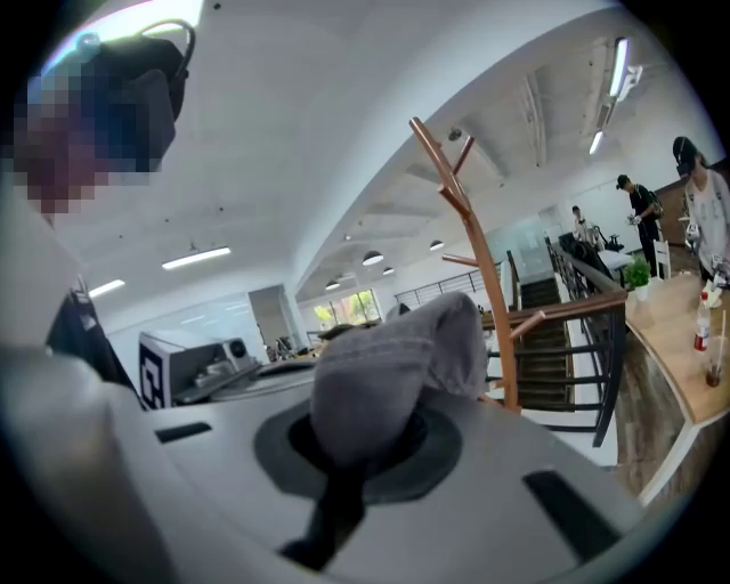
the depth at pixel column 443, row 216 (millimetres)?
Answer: 5564 mm.
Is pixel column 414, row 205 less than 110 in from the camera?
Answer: No.
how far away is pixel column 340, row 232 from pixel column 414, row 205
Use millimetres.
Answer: 3694 mm.
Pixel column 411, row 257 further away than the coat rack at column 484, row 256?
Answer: Yes.
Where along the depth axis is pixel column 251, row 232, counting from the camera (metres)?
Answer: 3.525 m.
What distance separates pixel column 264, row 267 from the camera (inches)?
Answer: 149.2 in.
